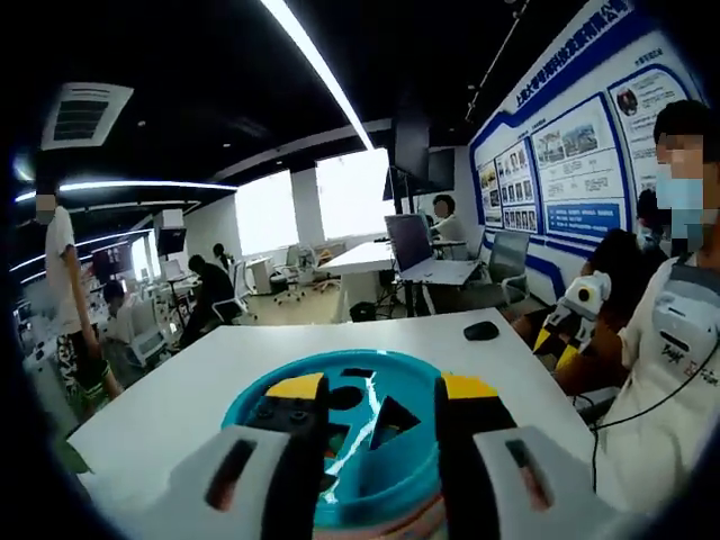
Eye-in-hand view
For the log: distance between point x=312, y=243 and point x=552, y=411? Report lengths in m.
Approx. 4.901 meters
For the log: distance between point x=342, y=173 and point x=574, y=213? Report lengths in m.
Approx. 4.127 meters
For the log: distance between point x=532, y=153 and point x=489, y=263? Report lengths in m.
Approx. 1.295 meters
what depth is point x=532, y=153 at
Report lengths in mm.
Approx. 1821 millimeters
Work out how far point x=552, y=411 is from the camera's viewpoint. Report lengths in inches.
Approx. 10.8 inches
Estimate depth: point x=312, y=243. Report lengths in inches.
Approx. 189.3 inches
